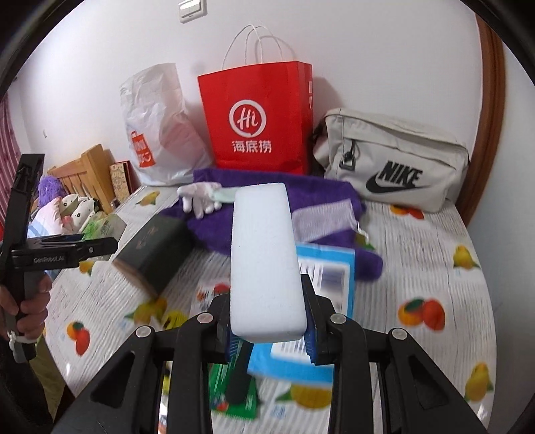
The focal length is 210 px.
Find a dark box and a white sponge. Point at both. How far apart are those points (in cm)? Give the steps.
Dark box: at (153, 256), depth ≈ 25.2 cm
White sponge: at (266, 291), depth ≈ 8.0 cm
Offset across the image ≈ 16.5 cm
Depth offset = 25.2 - 8.0 = 17.2 cm
Total distance = √(offset across the image² + depth offset²) = √(16.5² + 17.2²) = 23.8 cm
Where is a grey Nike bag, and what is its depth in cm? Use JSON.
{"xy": [398, 162], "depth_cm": 32.9}
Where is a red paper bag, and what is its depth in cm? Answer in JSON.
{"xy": [257, 107], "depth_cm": 36.5}
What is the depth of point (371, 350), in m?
0.06
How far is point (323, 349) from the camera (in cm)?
6.2
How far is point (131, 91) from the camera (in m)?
0.31
